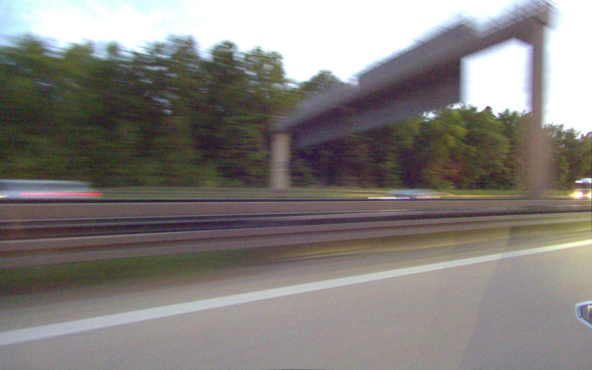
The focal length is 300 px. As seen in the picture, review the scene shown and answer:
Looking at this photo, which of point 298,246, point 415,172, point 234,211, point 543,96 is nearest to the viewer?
point 234,211

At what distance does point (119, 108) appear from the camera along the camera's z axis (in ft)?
118

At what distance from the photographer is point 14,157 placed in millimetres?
30927

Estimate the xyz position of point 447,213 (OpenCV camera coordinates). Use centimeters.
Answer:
(407, 69, 826)

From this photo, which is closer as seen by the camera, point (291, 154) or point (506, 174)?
point (291, 154)

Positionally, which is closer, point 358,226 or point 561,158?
point 358,226

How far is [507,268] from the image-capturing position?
5.77m

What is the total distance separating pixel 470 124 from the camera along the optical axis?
208 ft

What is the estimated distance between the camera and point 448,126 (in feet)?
200

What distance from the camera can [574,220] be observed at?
11.7m

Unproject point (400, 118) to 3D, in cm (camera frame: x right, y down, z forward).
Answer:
(625, -404, 1849)

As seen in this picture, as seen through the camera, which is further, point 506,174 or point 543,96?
point 506,174

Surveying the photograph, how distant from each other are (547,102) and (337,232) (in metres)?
10.7

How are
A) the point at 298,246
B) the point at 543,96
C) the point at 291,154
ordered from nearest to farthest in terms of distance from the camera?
the point at 298,246 → the point at 543,96 → the point at 291,154

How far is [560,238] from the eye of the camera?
9.32 m

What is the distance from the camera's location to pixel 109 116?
1452 inches

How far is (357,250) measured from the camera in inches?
264

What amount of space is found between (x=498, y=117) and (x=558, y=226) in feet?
253

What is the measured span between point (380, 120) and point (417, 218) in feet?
45.5

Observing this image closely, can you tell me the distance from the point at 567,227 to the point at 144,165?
3764 centimetres

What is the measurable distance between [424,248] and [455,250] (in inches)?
29.9

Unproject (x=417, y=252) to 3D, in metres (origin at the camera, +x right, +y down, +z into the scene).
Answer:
(2.73, 1.44, 6.98)

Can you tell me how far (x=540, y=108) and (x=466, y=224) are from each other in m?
6.72
